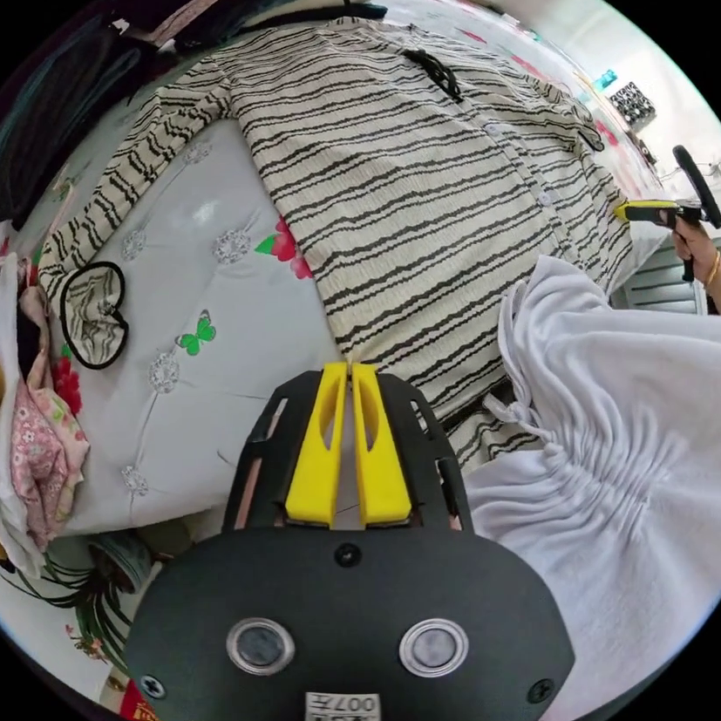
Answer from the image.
Query: i need the depth for the point at (347, 335)
A rough figure will do.
Result: Close to 192 mm.
Query: i need the depth for the point at (431, 148)
A rough figure will do.
Result: Close to 203 mm.
Query: i need the depth for the point at (377, 159)
A rough figure will do.
Result: Close to 200 mm.
Query: i need the depth for the point at (310, 196)
A rough figure will do.
Result: Close to 194 mm.
Query: i need the depth for the point at (457, 329)
A rough figure will do.
Result: Close to 207 mm.
Query: i need the depth for the point at (336, 297)
A rough figure will do.
Result: Close to 192 mm.
